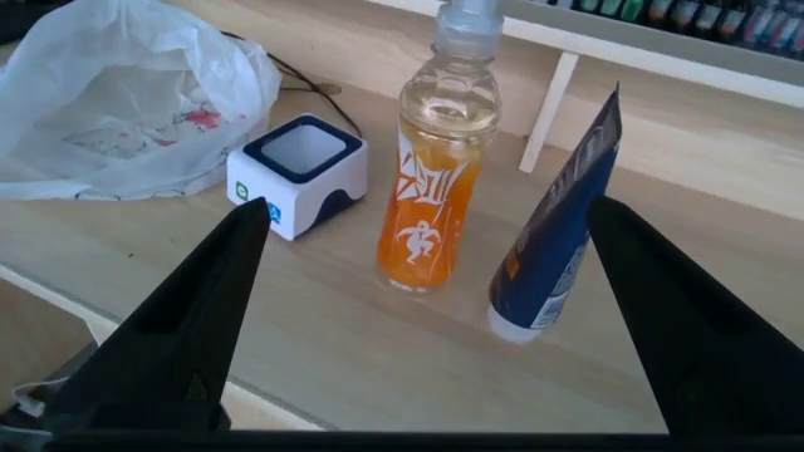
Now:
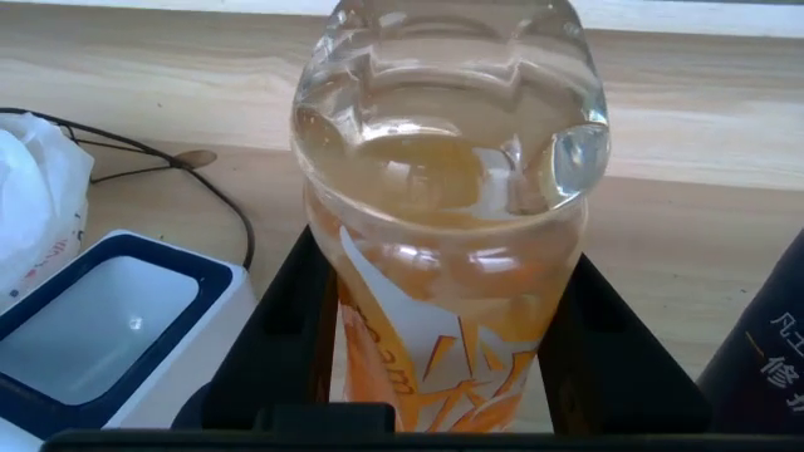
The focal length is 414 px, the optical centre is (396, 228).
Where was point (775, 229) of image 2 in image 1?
[708, 221]
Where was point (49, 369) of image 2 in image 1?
[284, 160]
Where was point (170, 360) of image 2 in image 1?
[333, 168]
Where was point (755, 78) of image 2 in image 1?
[728, 113]
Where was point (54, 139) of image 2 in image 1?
[264, 59]
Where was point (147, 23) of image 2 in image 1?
out of view
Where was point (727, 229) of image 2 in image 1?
[673, 213]
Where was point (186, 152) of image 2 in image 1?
[323, 83]
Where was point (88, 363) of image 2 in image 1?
[299, 162]
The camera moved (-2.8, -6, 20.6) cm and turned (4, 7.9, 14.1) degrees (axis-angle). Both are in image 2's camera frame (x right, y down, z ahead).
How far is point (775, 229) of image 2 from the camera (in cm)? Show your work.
In image 1: (708, 221)
Lens distortion: small
With the camera's turn undone = (708, 221) rotated by (-4, -7.9, -14.1) degrees = (619, 187)
Disparity in x = 619 - 775 = -156 px
Pixels from centre = 619 - 396 = 223 px
Depth = (focal length * move right - pixels from centre * move ahead) / disparity = (414 * (-2.8) - 223 * 20.6) / (-156) = (-1159.2 - 4593.8) / (-156) = -5753 / (-156) = 36.9 cm
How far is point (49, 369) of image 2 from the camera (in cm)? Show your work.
In image 1: (284, 160)
Lens distortion: small
With the camera's turn undone = (284, 160) rotated by (-4, -7.9, -14.1) degrees = (211, 224)
Disparity in x = 211 - 49 = 162 px
Pixels from centre = 211 - 396 = -185 px
Depth = (focal length * move right - pixels from centre * move ahead) / disparity = (414 * (-2.8) - (-185) * 20.6) / 162 = (-1159.2 - (-3811)) / 162 = 2651.8 / 162 = 16.4 cm
